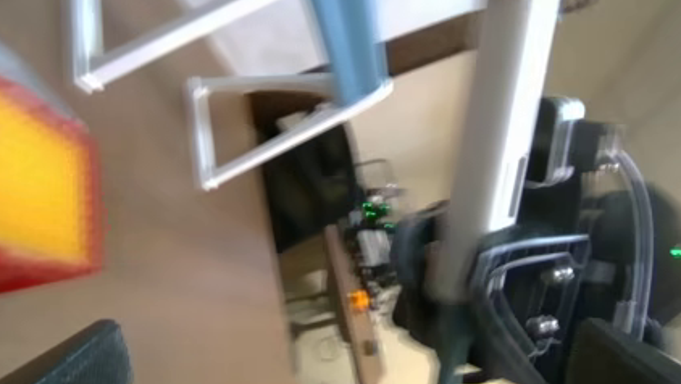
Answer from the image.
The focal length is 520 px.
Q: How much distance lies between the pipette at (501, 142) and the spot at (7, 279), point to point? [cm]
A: About 26.1 cm, straight-line.
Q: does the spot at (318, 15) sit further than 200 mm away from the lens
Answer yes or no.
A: yes
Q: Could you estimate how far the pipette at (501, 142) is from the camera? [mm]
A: That's 230 mm.
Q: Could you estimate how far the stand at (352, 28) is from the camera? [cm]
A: 55.6 cm.
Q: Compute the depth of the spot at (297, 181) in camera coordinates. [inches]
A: Around 48.0 in.
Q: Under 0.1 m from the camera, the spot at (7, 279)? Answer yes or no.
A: no
